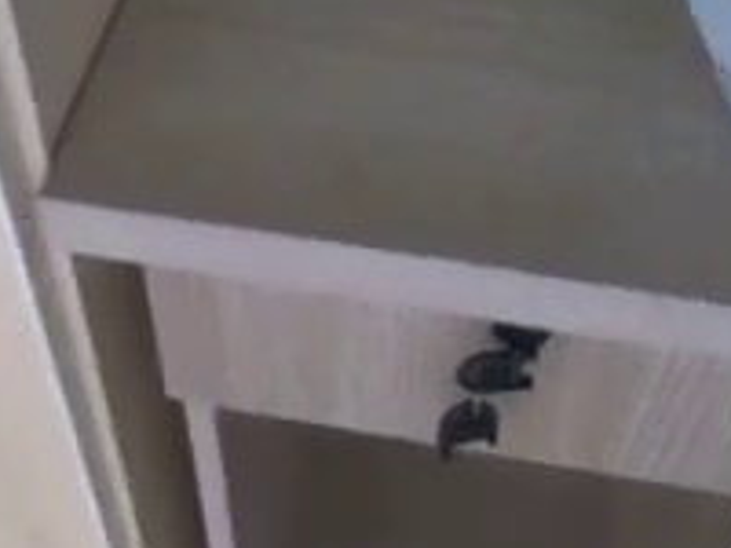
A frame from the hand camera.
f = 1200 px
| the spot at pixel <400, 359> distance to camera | 48.2cm |
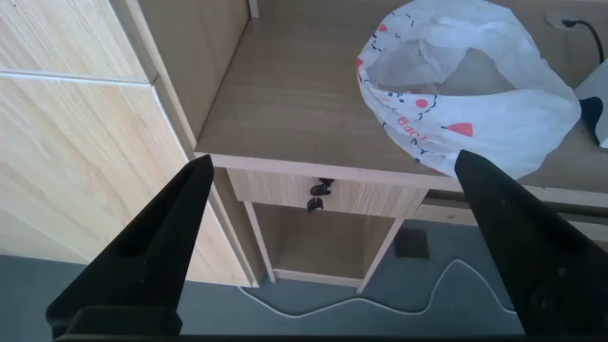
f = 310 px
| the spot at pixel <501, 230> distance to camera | 9.7cm |
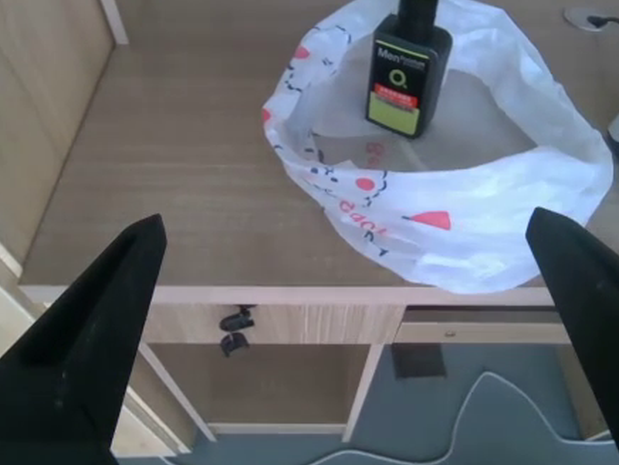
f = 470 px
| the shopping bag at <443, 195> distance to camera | 28.3cm |
